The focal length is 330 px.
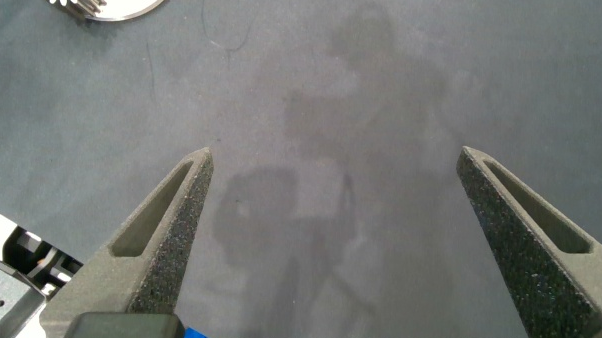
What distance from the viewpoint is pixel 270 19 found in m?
0.297

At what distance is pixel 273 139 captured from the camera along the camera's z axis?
0.983ft

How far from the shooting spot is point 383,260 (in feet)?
1.023

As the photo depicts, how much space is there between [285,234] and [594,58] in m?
0.362

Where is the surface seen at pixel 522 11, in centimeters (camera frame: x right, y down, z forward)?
(22.1, -15.7, 32.0)

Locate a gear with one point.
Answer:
(81,0)

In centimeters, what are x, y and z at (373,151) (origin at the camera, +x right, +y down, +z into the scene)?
(6.9, -1.7, 30.9)

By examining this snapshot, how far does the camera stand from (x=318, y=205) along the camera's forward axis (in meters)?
0.305

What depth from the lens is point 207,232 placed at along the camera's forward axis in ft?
0.973

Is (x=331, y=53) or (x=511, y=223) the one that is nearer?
(x=511, y=223)

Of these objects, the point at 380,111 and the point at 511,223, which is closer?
the point at 511,223

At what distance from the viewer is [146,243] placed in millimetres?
87

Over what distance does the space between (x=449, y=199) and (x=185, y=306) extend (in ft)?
0.888

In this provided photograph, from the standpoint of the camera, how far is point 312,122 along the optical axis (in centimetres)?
30.2

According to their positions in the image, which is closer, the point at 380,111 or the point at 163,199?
the point at 163,199

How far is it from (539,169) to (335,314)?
0.252m

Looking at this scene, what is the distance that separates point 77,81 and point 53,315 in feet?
0.929

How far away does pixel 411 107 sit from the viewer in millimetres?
311
